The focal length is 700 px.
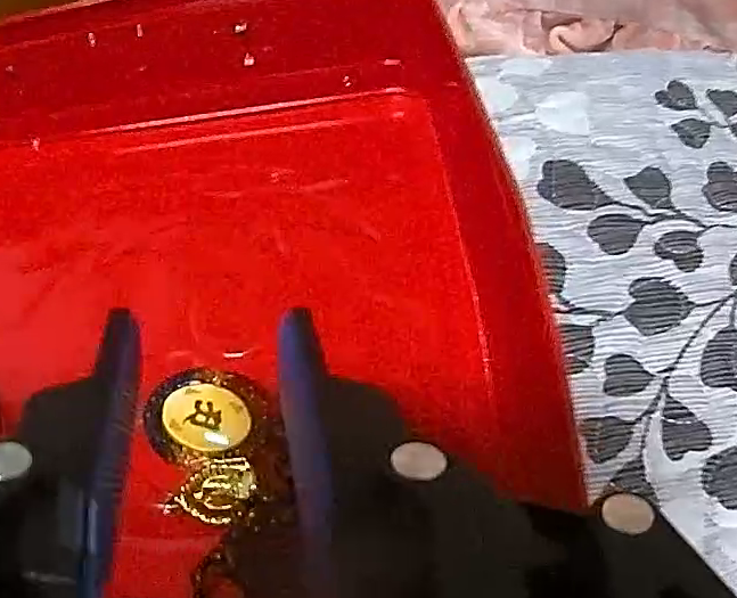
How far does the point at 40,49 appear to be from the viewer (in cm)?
24.6

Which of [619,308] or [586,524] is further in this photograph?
[619,308]

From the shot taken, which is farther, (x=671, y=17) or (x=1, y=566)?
(x=671, y=17)

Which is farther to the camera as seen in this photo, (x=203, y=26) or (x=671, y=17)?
(x=671, y=17)

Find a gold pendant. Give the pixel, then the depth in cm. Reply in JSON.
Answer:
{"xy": [205, 417], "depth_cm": 19.9}

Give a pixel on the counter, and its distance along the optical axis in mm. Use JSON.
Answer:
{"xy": [718, 212], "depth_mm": 241}

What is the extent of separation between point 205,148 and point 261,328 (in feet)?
0.301

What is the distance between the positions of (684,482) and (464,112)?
0.130 m

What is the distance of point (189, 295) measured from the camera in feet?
0.777

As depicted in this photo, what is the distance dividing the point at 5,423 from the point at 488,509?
185 mm

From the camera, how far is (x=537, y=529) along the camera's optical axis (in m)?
0.082

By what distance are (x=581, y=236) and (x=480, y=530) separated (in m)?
0.181

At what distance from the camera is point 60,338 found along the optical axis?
22.7 centimetres

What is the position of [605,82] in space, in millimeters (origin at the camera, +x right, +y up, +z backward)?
(107, 88, -284)

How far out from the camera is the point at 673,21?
548mm

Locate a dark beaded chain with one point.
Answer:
(234, 588)

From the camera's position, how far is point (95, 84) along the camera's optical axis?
26.3cm

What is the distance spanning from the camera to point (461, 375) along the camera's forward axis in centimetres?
21.4

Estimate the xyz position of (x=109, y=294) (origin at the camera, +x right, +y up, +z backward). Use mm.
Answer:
(-91, 0, -238)

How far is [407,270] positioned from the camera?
0.784 feet
